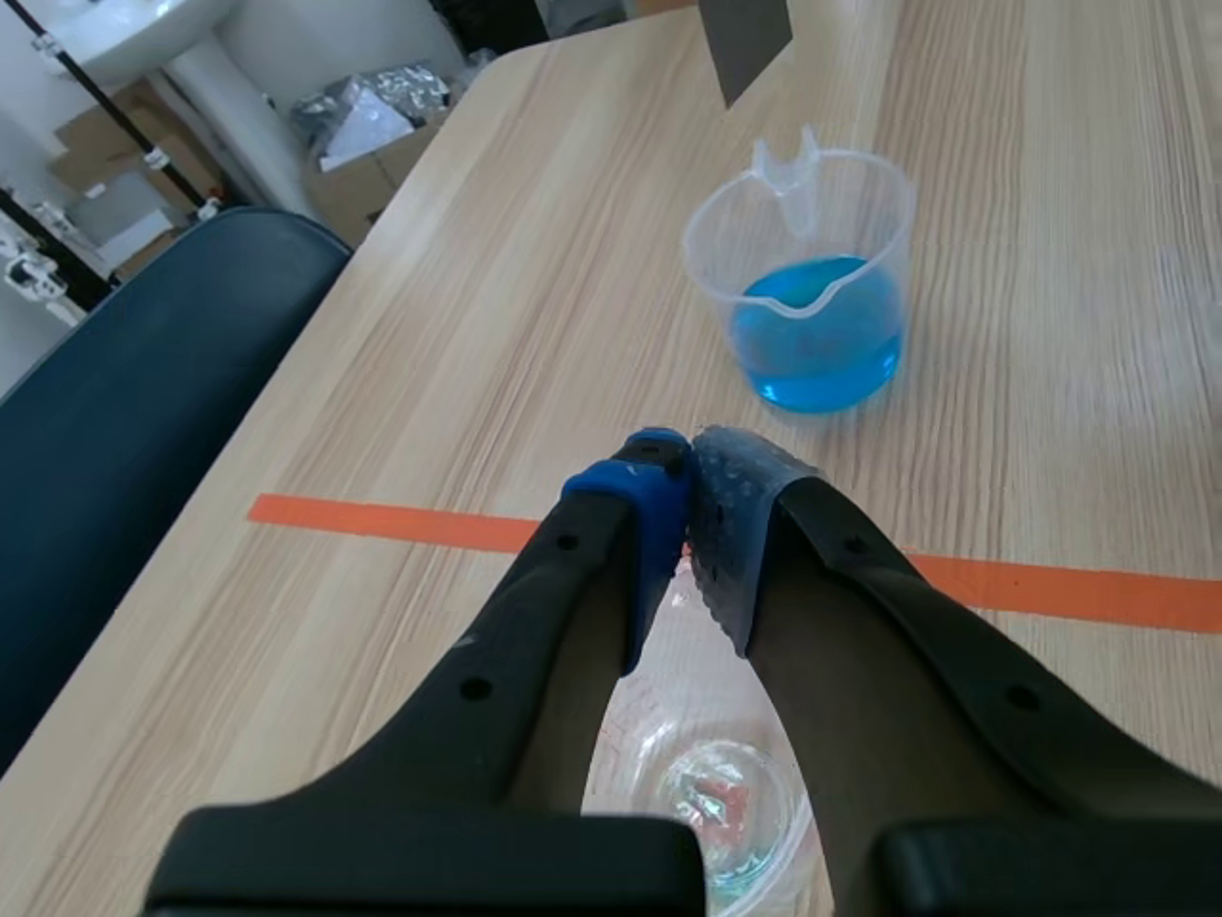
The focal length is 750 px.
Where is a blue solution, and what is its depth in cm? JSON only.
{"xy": [812, 363], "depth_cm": 31.2}
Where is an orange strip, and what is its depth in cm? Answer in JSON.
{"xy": [1104, 597], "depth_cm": 26.1}
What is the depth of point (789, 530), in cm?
9.3
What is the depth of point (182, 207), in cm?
196.3
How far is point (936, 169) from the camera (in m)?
0.421
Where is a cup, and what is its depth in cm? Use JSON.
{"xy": [795, 247], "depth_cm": 35.3}
